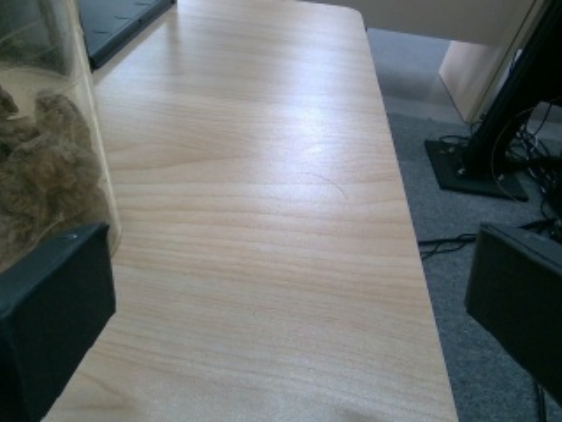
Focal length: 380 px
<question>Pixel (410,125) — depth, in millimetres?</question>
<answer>About 1703mm.</answer>
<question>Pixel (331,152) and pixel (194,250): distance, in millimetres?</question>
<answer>Somewhere around 106mm.</answer>
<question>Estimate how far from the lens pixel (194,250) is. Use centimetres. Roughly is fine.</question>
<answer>The depth is 16cm.</answer>
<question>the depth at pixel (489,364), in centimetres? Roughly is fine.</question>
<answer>89cm, roughly.</answer>
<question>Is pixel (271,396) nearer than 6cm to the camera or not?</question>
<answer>Nope.</answer>
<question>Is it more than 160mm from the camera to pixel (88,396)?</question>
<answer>Nope.</answer>
